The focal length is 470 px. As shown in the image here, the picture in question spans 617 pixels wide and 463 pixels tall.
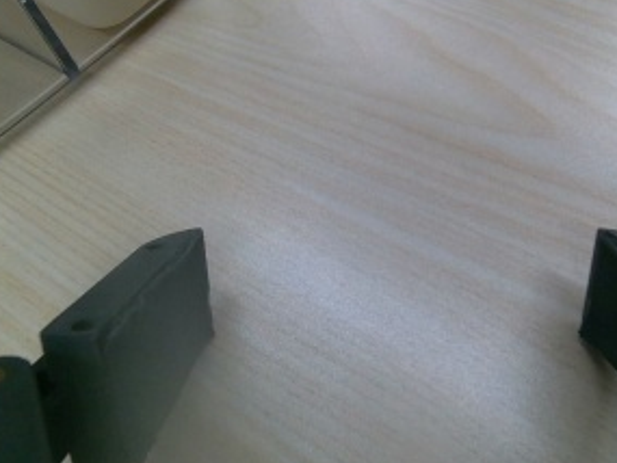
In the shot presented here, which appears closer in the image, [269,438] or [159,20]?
[269,438]

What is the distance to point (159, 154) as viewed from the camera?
0.536 feet

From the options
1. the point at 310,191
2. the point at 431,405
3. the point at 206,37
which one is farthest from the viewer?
the point at 206,37

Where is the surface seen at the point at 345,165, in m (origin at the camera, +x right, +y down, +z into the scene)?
(0.012, -0.021, 0.150)

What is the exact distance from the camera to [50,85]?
0.193 metres

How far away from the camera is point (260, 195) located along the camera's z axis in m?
0.149

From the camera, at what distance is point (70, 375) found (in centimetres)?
6.7

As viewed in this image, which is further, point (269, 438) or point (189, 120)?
point (189, 120)

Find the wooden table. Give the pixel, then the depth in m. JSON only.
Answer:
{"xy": [462, 130], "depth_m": 0.149}

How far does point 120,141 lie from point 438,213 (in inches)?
4.37

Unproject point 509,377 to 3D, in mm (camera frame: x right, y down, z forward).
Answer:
(50, 37, 113)

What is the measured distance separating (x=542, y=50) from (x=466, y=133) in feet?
0.159

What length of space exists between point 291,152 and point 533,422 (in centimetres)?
10.4

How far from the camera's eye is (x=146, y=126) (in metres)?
0.171

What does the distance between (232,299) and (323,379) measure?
3.4cm

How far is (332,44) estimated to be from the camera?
0.176m

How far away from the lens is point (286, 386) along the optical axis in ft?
0.396

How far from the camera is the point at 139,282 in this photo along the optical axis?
0.260 ft
